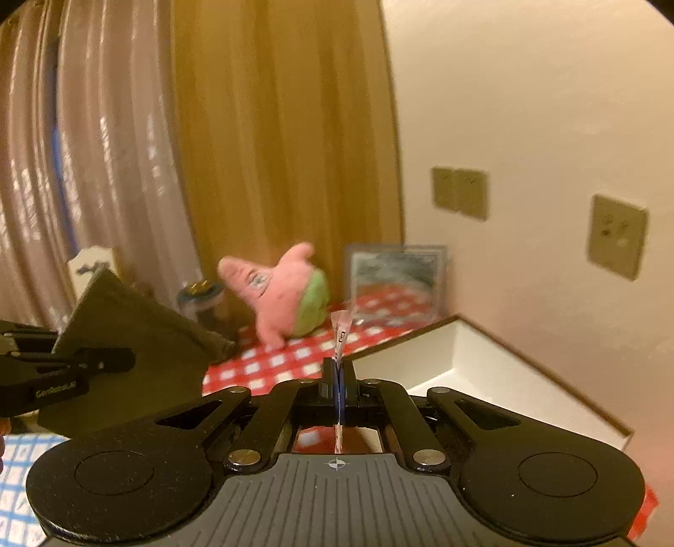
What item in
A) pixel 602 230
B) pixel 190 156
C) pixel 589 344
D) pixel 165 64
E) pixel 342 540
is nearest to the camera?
pixel 342 540

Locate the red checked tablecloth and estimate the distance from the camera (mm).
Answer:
(270, 366), 603 mm

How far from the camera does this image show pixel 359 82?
0.63 metres

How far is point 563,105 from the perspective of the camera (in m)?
0.28

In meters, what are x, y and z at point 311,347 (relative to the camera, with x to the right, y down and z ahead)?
(-0.051, 0.118, 0.651)

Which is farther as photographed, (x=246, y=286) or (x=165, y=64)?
(x=165, y=64)

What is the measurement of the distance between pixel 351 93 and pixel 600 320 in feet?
2.22

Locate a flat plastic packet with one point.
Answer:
[340, 333]

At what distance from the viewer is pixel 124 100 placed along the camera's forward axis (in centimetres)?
104.4

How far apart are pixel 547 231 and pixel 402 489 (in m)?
0.47

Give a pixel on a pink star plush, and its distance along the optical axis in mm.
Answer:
[280, 290], 633 mm

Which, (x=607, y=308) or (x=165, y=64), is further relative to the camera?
(x=165, y=64)

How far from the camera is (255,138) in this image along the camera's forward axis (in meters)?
0.61

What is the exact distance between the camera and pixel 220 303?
60.6cm

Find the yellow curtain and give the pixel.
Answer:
(287,139)

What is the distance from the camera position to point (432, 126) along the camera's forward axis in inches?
22.61

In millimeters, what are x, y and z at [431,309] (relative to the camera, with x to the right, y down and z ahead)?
(200, 39, 646)

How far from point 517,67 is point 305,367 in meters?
0.64

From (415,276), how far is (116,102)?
1.53 meters

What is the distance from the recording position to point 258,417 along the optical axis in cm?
7.2

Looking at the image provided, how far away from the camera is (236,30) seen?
1.600ft
